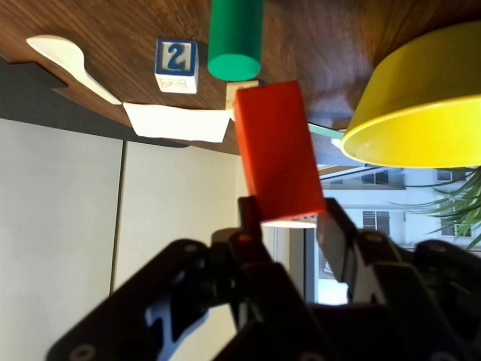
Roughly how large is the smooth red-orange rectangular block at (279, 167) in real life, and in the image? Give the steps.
True size: about 5.9 cm
Edge pixels: (263, 87), (290, 217)
Size in pixels = sqrt((290 - 263)^2 + (217 - 87)^2) = 133 px
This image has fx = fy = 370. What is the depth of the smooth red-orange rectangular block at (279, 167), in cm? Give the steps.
Distance from the camera = focal length * true size / size in pixels = 370 * 5.9 / 133 = 16.4 cm
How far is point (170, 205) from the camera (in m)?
1.81
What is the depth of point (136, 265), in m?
1.72
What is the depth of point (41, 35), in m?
0.28
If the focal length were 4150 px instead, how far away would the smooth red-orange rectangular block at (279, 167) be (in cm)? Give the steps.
Distance from the camera = focal length * true size / size in pixels = 4150 * 5.9 / 133 = 184.1 cm
